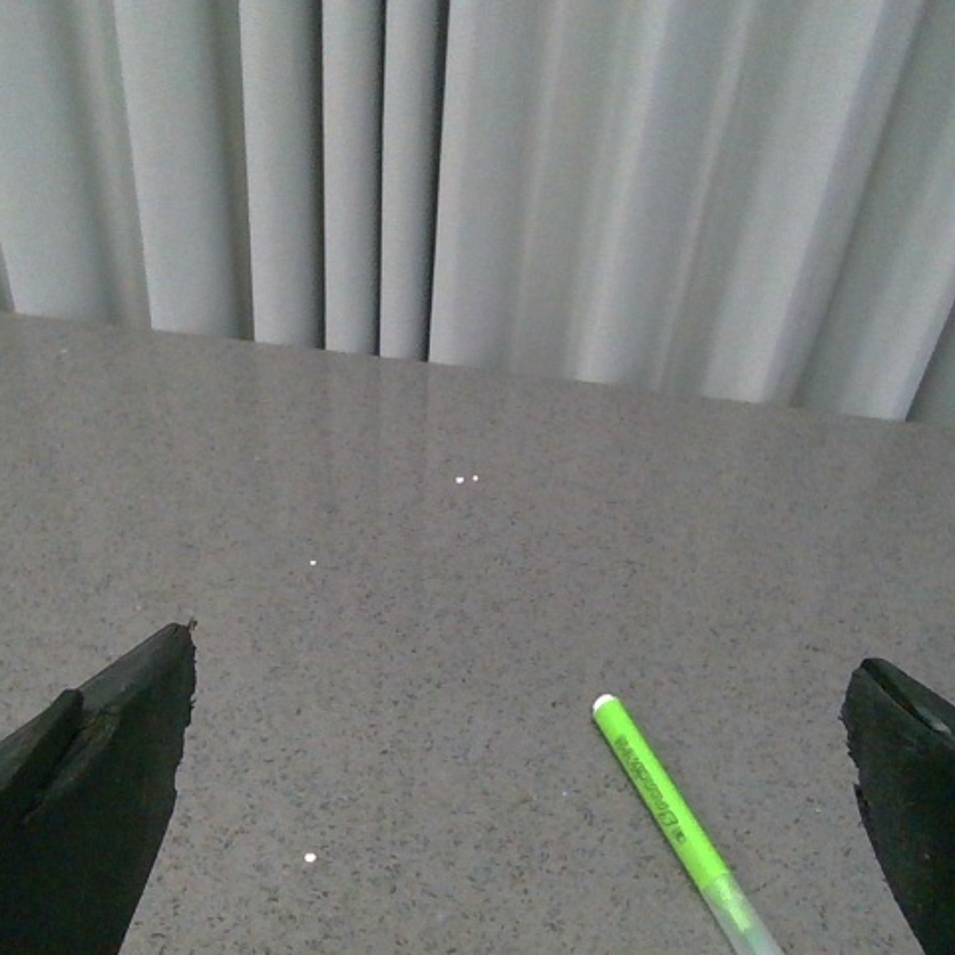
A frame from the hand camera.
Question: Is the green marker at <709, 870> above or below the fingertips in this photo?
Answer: below

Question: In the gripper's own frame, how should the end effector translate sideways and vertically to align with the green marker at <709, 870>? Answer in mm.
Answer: right: 96, down: 219

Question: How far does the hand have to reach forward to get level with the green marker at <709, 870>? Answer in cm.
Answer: 11.8

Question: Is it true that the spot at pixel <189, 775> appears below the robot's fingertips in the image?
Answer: yes

